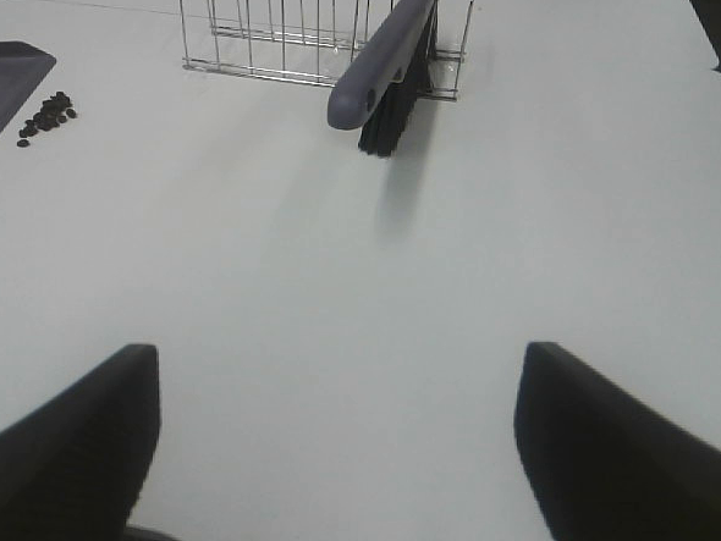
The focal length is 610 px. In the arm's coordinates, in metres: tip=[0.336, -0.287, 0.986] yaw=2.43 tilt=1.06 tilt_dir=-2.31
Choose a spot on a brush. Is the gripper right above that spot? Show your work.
Brush: pixel (387, 59)
Spot straight below the gripper: below the picture
Gap right in the picture ≈ 0.052 m
Gap up in the picture ≈ 0.333 m
Picture right, in the arm's axes = (cos(yaw), sin(yaw)) = (cos(2.43), sin(2.43)) = (-0.757, 0.653)
Picture up, in the arm's axes = (-sin(yaw), cos(yaw)) = (-0.653, -0.757)
Move = gap right * picture right + gap up * picture up = 0.052 * (-0.757, 0.653) + 0.333 * (-0.653, -0.757) = (-0.257, -0.218) m
New position = tip + move = (0.336, -0.287) + (-0.257, -0.218) = (0.079, -0.505) m
Length of the move = sqrt((-0.257)^2 + (-0.218)^2) = 0.337 m
Lined up (within 0.02 m)? 0.337 >= 0.02, so no
